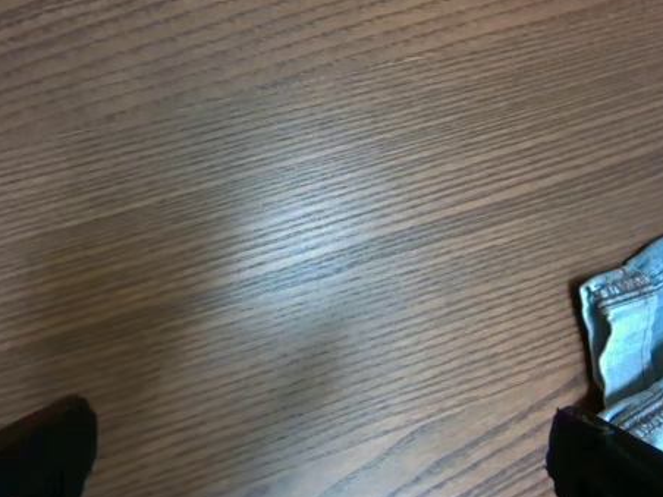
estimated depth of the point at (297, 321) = 0.219 metres
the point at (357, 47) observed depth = 0.229 metres
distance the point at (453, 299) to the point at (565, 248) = 0.068 metres
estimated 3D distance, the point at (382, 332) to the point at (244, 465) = 0.087 metres
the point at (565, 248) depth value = 0.248 metres
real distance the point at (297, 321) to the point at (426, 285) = 0.065 metres
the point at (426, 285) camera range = 0.232 metres
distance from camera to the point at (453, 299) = 0.235 metres
